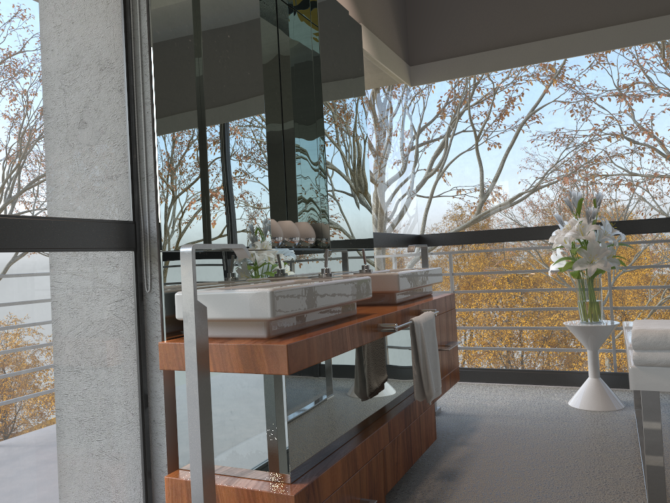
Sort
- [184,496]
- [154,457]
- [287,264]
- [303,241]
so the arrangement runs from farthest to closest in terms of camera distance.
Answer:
[303,241] → [287,264] → [154,457] → [184,496]

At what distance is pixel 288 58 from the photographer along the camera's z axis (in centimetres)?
296

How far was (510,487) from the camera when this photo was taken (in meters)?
2.28

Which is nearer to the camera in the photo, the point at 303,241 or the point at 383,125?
the point at 303,241

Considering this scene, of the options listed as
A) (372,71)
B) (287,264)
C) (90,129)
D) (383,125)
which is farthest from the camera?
(383,125)

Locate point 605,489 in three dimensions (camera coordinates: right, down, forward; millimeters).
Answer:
(1030, 928, 2210)

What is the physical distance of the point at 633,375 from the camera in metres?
2.01

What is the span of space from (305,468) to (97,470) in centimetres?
380

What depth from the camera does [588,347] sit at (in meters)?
3.38

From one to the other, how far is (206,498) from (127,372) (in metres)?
3.91

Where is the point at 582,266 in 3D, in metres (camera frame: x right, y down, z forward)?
(1.39, 0.12, 3.25)

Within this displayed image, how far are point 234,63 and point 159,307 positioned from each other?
979mm

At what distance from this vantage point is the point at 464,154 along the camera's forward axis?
644 centimetres

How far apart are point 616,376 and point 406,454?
6.81 ft

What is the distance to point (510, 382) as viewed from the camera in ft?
13.3

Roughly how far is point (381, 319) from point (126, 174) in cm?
421

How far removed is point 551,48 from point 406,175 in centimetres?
241

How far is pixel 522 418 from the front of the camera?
10.5 feet

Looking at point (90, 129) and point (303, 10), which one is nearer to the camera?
point (303, 10)

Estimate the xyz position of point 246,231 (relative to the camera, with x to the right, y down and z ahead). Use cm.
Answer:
(-34, -5, 220)

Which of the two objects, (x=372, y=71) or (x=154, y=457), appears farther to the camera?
(x=372, y=71)

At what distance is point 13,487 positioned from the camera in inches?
208

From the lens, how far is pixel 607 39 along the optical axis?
3.74 meters
